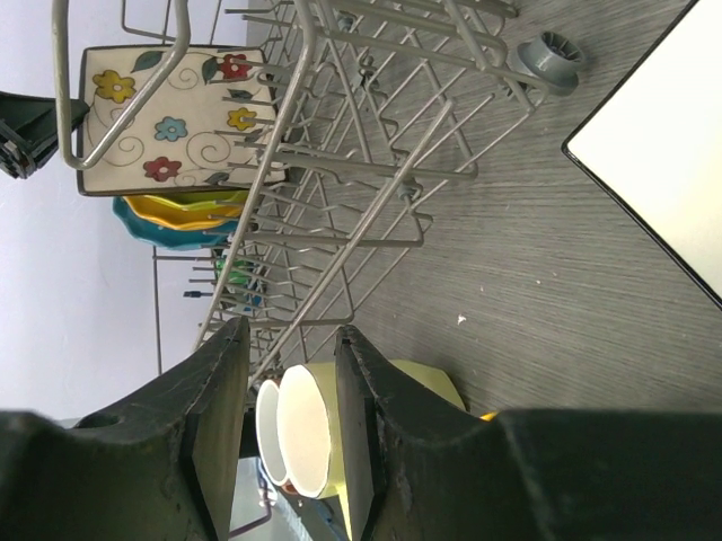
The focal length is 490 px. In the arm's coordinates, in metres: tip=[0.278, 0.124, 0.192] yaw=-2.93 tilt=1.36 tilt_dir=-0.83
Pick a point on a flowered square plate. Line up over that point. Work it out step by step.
Flowered square plate: pixel (169, 154)
Spot straight below the gripper: (659, 330)
Error right in the image ≈ -0.388 m
Error up in the image ≈ 0.190 m
Image right, in the arm's axes = (cos(yaw), sin(yaw)) = (cos(-2.93), sin(-2.93)) = (-0.978, -0.210)
Image up, in the arm's axes = (-sin(yaw), cos(yaw)) = (0.210, -0.978)
Move = error right × image right + error up × image up = -0.388 × (-0.978, -0.210) + 0.190 × (0.210, -0.978) = (0.419, -0.104) m
Target = tip + move = (0.278, 0.124) + (0.419, -0.104) = (0.697, 0.020) m
Distance to move = √(0.419² + (-0.104)²) = 0.432 m
Lined up before the move (within 0.02 m)? 0.432 ≥ 0.02, so no
